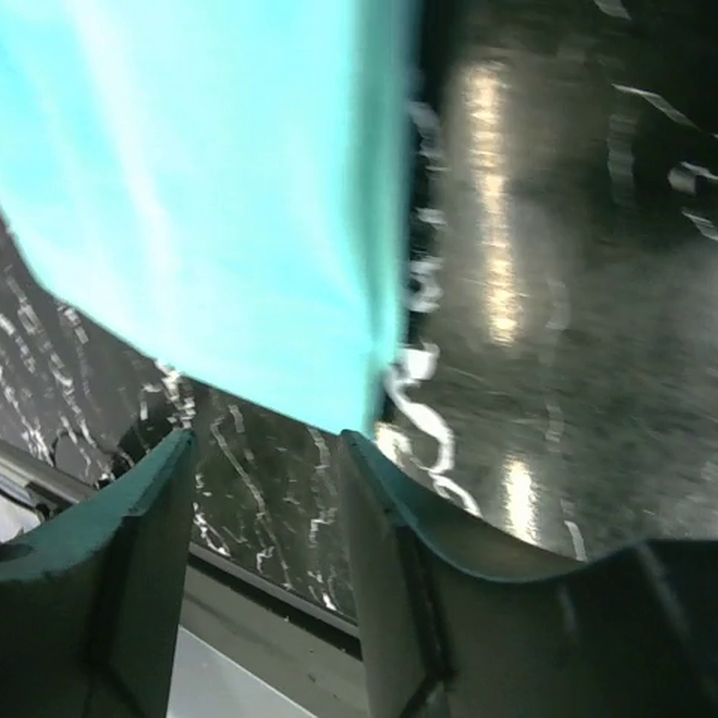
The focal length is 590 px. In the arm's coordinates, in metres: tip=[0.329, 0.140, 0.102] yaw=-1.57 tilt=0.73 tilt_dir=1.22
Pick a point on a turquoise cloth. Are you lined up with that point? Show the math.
Turquoise cloth: pixel (195, 160)
Spot straight below the gripper: (436, 297)
Gap right in the image: about -0.083 m
Gap up in the image: about 0.040 m
Image right, in the arm's axes = (cos(yaw), sin(yaw)) = (cos(-1.57), sin(-1.57)) = (0.001, -1.000)
Image up, in the arm's axes = (-sin(yaw), cos(yaw)) = (1.000, 0.001)
Move = gap right * image right + gap up * image up = -0.083 * (0.001, -1.000) + 0.040 * (1.000, 0.001) = (0.040, 0.083) m
Goal = tip + move = (0.329, 0.140) + (0.040, 0.083) = (0.369, 0.223) m
Distance to move = sqrt(0.040^2 + 0.083^2) = 0.092 m
Lined up (within 0.02 m)? 0.092 >= 0.02, so no
